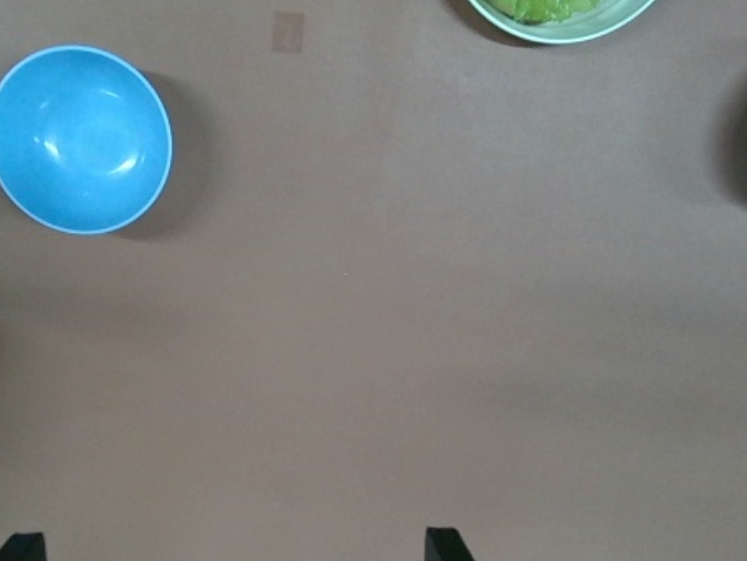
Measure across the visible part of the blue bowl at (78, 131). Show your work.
True span ≈ 13.4 cm
Opposite edges: (78, 47), (78, 232)
Apparent span = 232 - 47 = 185 px
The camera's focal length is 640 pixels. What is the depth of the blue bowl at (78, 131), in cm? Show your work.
Distance from the camera = focal length * true span / apparent span = 640 * 13.4 / 185 = 46.4 cm
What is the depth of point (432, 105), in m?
0.522
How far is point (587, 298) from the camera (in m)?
0.571
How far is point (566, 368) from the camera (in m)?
0.588
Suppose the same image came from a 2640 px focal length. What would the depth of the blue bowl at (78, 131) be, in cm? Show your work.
Distance from the camera = focal length * true span / apparent span = 2640 * 13.4 / 185 = 191.2 cm
